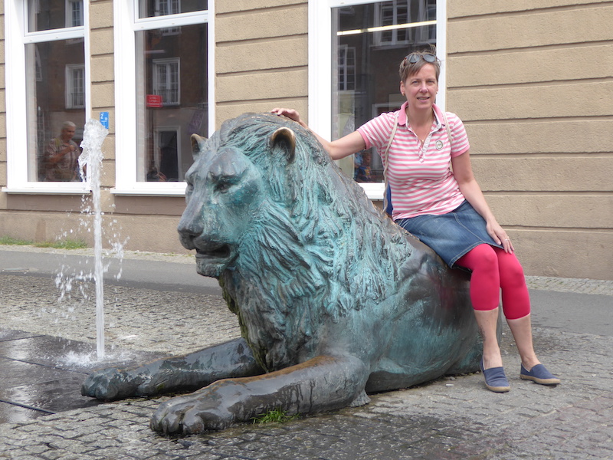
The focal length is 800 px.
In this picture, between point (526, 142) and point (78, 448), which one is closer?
point (78, 448)

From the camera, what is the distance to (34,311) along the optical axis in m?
6.48

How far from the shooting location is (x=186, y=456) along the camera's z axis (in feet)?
9.06

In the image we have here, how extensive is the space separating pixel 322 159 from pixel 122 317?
326cm

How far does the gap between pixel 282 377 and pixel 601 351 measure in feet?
8.45

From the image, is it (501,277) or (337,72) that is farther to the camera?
(337,72)

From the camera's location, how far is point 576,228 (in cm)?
847

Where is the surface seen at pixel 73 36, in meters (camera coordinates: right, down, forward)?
(-3.75, -3.12, 12.84)

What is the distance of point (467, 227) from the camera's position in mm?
3889

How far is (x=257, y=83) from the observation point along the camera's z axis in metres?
10.7

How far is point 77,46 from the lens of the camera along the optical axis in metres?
12.9

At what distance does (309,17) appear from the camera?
10211 mm

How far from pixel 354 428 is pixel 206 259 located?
88 cm

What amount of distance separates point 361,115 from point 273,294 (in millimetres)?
7520

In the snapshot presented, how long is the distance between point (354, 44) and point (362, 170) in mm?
1685

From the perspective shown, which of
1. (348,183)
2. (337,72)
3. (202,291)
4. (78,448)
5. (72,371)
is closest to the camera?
(78,448)

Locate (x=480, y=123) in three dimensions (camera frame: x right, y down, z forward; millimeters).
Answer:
(1965, -1205, 8961)

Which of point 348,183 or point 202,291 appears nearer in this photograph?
point 348,183

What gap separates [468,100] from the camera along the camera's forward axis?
8992 millimetres

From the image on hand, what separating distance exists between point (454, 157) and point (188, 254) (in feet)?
24.8

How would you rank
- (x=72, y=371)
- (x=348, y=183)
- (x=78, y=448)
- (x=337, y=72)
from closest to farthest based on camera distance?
(x=78, y=448) < (x=348, y=183) < (x=72, y=371) < (x=337, y=72)

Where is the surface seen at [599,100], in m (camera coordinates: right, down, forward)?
(3.06, -1.35, 8.29)

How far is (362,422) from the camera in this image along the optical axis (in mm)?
3205
